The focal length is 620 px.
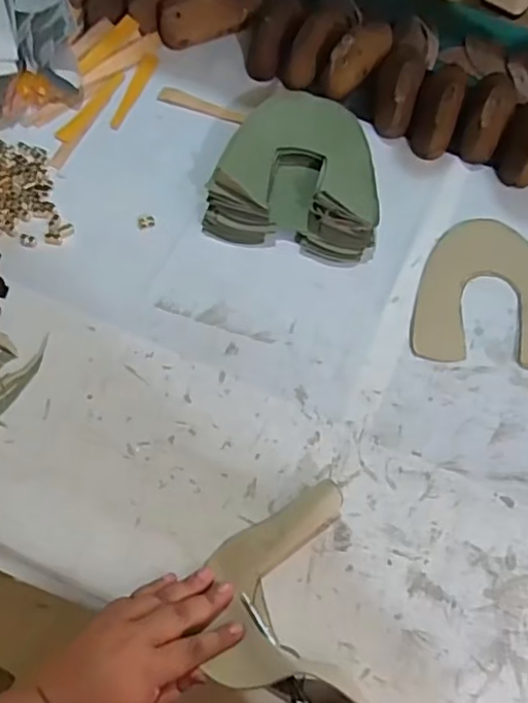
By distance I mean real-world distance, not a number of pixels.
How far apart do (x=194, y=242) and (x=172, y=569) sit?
0.319m

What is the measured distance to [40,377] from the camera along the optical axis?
567 mm

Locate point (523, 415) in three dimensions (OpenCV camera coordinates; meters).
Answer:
(0.240, 0.059, 0.579)

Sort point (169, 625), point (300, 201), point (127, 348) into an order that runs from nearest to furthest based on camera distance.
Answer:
point (169, 625)
point (127, 348)
point (300, 201)

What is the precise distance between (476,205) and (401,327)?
0.583 ft

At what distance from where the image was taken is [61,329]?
590 mm

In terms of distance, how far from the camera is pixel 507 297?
0.629 m

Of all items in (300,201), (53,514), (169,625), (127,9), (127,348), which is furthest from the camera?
(127,9)

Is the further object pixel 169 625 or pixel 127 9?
pixel 127 9

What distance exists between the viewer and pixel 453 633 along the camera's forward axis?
1.623 feet

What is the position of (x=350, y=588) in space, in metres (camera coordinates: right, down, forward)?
(0.070, 0.191, 0.504)

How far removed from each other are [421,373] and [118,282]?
1.007ft

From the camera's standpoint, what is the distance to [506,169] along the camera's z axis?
68.5 centimetres

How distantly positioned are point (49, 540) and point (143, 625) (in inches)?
4.52

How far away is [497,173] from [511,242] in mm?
94

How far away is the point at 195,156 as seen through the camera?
0.688 m

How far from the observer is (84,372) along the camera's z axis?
1.877 ft

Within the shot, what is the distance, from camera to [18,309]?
1.962 ft

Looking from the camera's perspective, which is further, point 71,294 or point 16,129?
point 16,129

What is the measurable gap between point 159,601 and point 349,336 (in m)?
0.293

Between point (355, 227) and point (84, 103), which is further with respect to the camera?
point (84, 103)

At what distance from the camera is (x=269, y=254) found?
0.640 m

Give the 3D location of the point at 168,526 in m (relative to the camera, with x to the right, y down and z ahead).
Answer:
(-0.080, 0.146, 0.520)
